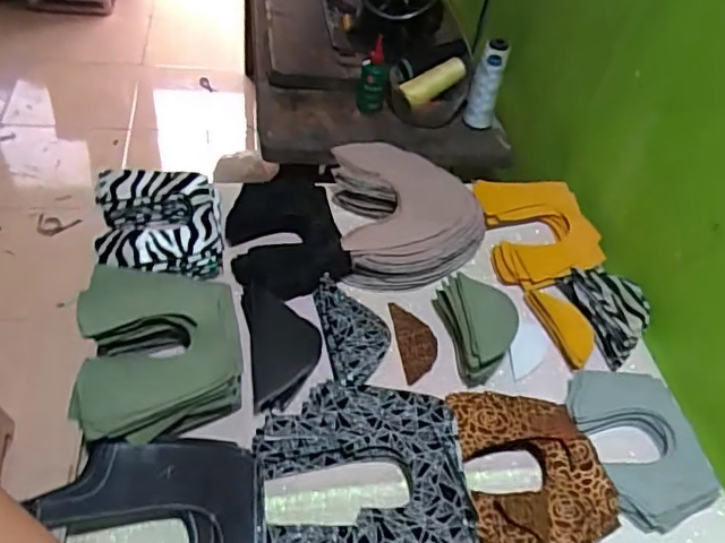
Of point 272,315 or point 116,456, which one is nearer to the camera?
point 116,456

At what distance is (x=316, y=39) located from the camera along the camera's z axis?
3.474 ft

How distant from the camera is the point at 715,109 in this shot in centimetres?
67.7

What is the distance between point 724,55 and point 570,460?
432 mm

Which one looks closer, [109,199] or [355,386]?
[355,386]

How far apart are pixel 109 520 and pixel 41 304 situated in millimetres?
1222

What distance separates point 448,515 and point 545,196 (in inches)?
18.37

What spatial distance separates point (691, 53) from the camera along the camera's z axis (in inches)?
26.90

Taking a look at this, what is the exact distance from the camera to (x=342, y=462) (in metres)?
0.59

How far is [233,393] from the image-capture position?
1.984 feet

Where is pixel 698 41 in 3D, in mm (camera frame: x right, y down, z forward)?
(352, -241, 669)

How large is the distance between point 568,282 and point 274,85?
585mm

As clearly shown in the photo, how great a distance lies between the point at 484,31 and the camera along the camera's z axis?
105.6cm

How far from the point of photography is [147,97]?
2436mm

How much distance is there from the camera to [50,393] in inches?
62.74

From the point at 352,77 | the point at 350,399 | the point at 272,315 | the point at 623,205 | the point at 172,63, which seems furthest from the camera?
the point at 172,63

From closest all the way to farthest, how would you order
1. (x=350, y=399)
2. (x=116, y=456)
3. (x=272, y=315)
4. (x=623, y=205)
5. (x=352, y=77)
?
(x=116, y=456)
(x=350, y=399)
(x=272, y=315)
(x=623, y=205)
(x=352, y=77)

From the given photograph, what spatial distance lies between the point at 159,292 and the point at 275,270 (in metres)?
0.14

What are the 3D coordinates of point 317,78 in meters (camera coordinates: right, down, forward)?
(-0.074, -0.318, 1.053)

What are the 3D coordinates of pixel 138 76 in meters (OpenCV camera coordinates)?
(-0.857, -0.748, 2.446)

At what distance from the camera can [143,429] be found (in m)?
0.56

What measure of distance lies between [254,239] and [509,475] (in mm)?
401

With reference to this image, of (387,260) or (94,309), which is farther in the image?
(387,260)
